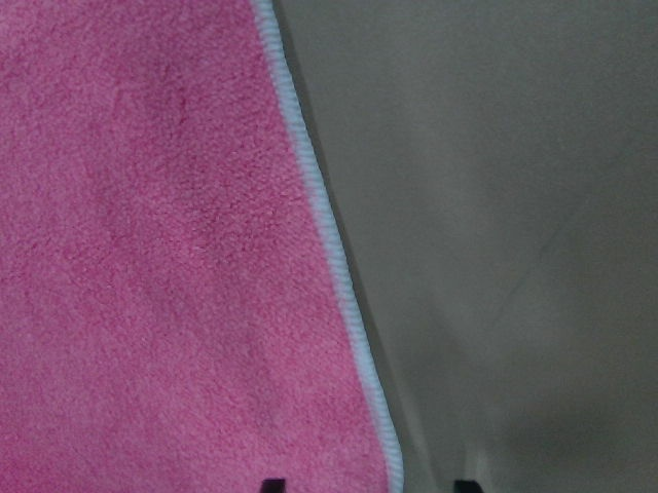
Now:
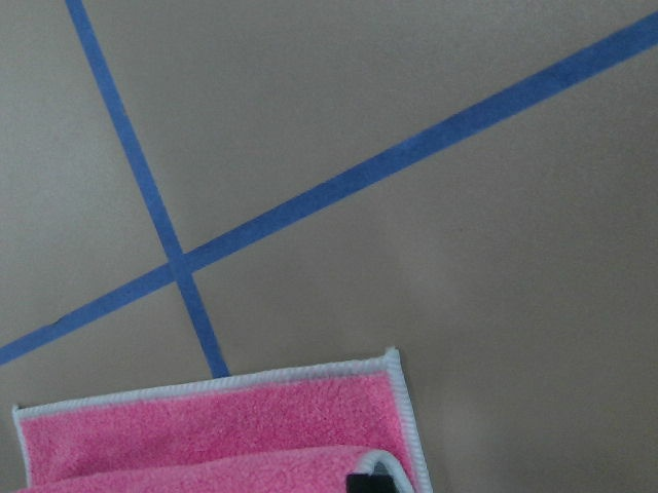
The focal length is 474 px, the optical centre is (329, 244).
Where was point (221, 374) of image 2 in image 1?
out of view
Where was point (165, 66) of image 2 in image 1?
out of view
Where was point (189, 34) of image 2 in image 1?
out of view
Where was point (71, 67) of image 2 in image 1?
out of view
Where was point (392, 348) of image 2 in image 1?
out of view
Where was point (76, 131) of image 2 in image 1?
out of view
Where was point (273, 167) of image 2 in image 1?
out of view
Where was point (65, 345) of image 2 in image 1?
out of view
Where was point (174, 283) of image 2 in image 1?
out of view
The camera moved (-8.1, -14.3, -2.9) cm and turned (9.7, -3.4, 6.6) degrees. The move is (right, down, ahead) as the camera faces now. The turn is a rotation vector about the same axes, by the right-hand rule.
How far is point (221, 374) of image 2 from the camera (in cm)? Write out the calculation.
Match in image 1: out of view, so can't triangulate
Depth ≈ 23.2 cm
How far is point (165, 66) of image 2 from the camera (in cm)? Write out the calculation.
Match in image 1: out of view, so can't triangulate
Depth ≈ 23.1 cm
